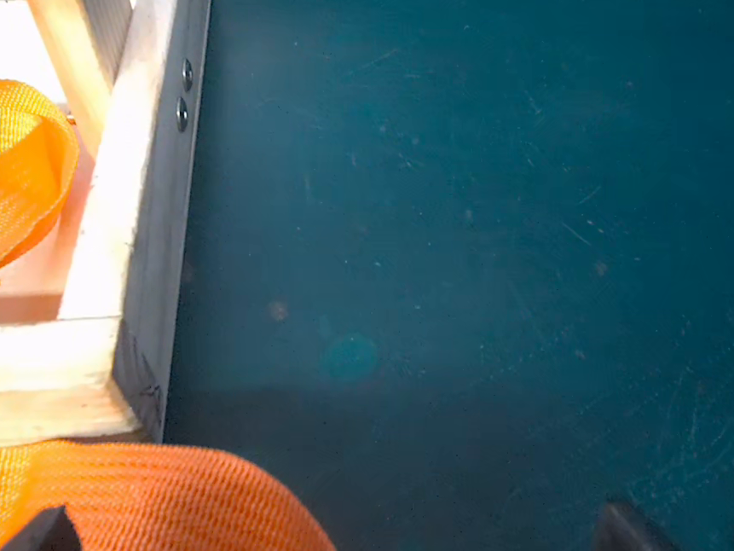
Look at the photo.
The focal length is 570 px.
Next: point (210, 312) or point (627, 205), which is closer to the camera?
Answer:
Point (210, 312) is in front.
Between point (516, 280) and point (476, 139), what's closest to the camera?
Answer:
It looks like point (516, 280) is nearer.
point (654, 282) vs point (42, 350), which is further away
Answer:
The more distant is point (654, 282).
How far does the camera sit from point (633, 313) in centimeters?
Answer:
Roughly 21 centimeters from the viewpoint.
Measure how far point (654, 282) and point (627, 205) are from each other. Give it in centimeters.
Answer:
Approximately 3 centimeters.
